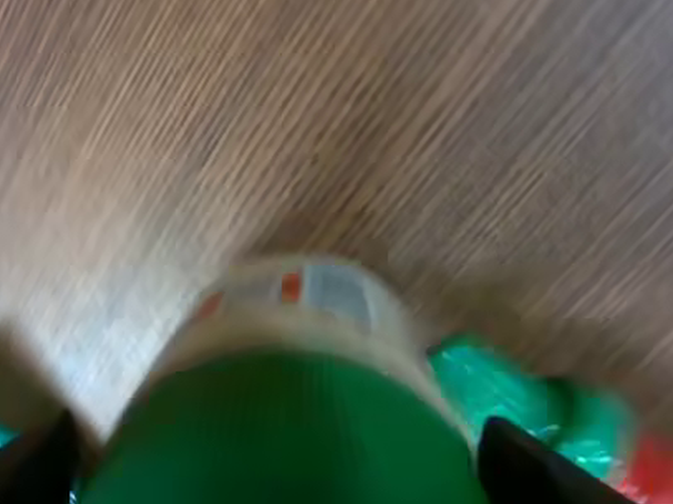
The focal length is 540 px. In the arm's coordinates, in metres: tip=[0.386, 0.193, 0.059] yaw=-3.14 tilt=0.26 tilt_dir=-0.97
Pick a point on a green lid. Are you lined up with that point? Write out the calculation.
Green lid: at (299, 435)
Going straight down, the gripper lands at: (312, 309)
Offset right in the image: about 0.006 m, after correcting for the viewing angle (in raw pixels, the point is left of the landing spot)
Offset up in the image: about 0.017 m, after correcting for the viewing angle (in raw pixels, the point is below the landing spot)
Image right, in the arm's axes = (cos(yaw), sin(yaw)) = (cos(-3.14), sin(-3.14)) = (-1.000, -0.002)
Image up, in the arm's axes = (-sin(yaw), cos(yaw)) = (0.002, -1.000)
Move = offset right * image right + offset up * image up = 0.006 * (-1.000, -0.002) + 0.017 * (0.002, -1.000) = (-0.006, -0.017) m
Goal = tip + move = (0.386, 0.193) + (-0.006, -0.017) = (0.380, 0.176) m
Length of the move = sqrt((-0.006)^2 + (-0.017)^2) = 0.018 m
Lined up (within 0.02 m)? 0.018 < 0.02, so yes
